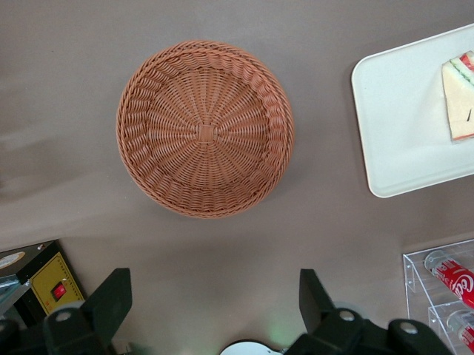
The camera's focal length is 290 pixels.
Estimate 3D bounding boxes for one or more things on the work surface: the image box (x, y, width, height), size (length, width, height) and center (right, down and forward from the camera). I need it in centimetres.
brown wicker basket: [116, 41, 178, 177]; [28.1, 28.0, 6.1]; [-5.3, -7.3, 49.8] cm

